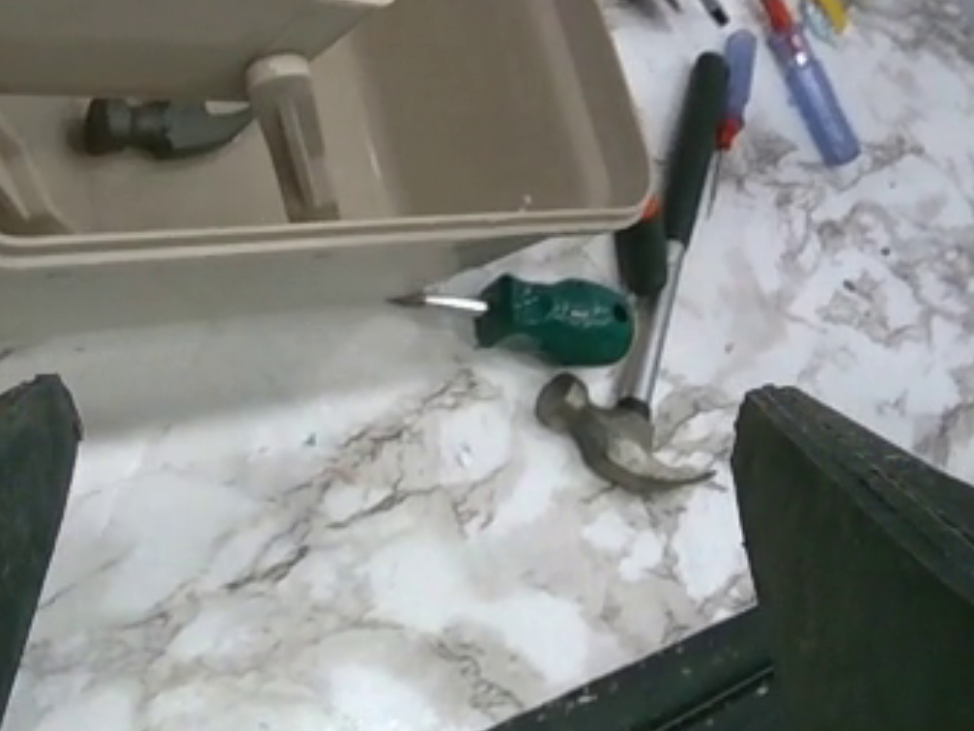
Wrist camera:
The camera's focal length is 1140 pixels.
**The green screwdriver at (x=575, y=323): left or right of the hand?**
right

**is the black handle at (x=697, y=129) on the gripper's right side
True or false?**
true

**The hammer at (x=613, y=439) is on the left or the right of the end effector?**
right

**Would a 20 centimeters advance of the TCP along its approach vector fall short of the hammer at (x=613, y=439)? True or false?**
false

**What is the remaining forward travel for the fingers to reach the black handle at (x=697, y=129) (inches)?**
approx. 12.5 inches

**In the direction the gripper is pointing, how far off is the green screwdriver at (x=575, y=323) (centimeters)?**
approx. 17.3 centimeters

